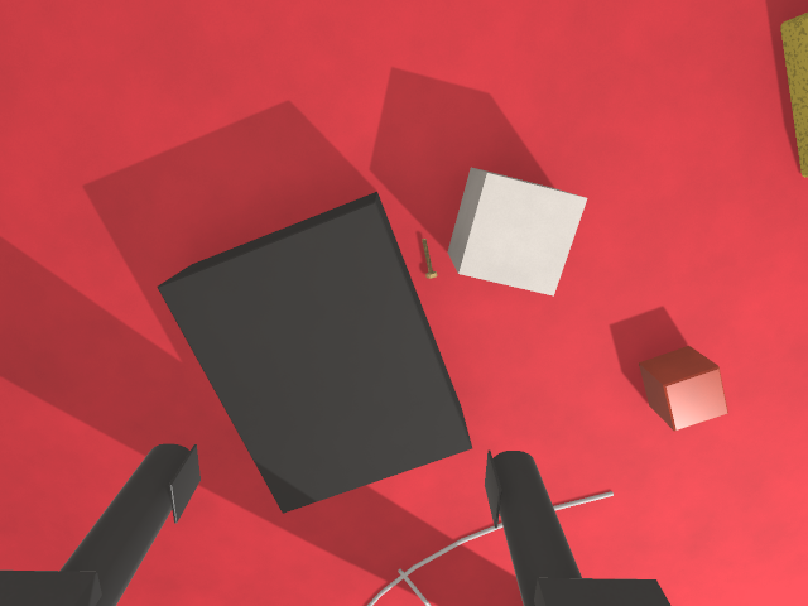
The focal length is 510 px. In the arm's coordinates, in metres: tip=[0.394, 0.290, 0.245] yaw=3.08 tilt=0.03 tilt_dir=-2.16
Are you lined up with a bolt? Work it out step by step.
Bolt: at (428, 260)
Going straight down, the gripper lands at: (365, 306)
Offset right in the image ≈ 0.038 m
Offset up in the image ≈ 0.015 m
Image right, in the arm's axes = (cos(yaw), sin(yaw)) = (cos(3.08), sin(3.08)) = (-0.998, 0.062)
Image up, in the arm's axes = (-sin(yaw), cos(yaw)) = (-0.062, -0.998)
Move = offset right × image right + offset up × image up = 0.038 × (-0.998, 0.062) + 0.015 × (-0.062, -0.998) = (-0.039, -0.013) m
Target = tip + move = (0.394, 0.290) + (-0.039, -0.013) = (0.355, 0.277) m
Length of the move = √((-0.039)² + (-0.013)²) = 0.041 m
Lined up (within 0.02 m)? 0.041 ≥ 0.02, so no
